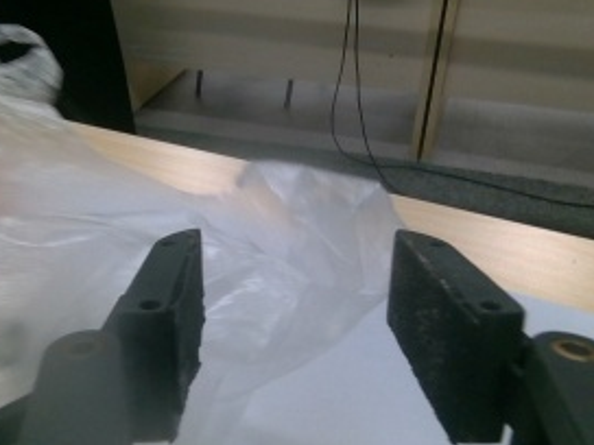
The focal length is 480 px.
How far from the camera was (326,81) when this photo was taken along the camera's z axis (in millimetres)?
1545

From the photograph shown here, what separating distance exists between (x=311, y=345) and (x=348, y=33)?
50.84 inches

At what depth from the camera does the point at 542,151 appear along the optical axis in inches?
62.65

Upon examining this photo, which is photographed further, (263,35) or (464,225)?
(263,35)

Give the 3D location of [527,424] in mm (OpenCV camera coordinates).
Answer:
(32, 28, 67)

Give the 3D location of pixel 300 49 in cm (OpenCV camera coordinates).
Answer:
(0.7, -54.1, 150.3)

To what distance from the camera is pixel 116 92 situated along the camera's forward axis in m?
1.429

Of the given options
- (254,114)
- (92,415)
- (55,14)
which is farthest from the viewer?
(254,114)

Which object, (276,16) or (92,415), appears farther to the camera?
(276,16)

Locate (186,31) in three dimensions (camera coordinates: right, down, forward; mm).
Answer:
(-377, -651, 1607)

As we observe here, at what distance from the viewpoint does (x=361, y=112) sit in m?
1.818

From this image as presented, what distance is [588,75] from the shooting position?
1.302 meters

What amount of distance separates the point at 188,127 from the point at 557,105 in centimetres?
123.4

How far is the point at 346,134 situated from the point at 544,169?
2.095 ft

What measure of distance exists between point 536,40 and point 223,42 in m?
0.917

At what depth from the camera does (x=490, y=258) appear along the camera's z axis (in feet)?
1.311

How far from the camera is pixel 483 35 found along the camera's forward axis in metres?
1.318

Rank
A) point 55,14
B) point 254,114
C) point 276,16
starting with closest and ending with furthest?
point 55,14 < point 276,16 < point 254,114

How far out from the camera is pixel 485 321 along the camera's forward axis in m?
0.071

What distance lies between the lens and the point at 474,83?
140.6 centimetres

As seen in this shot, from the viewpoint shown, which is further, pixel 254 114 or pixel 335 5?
pixel 254 114

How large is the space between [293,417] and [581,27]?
133.1cm

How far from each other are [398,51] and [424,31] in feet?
0.288
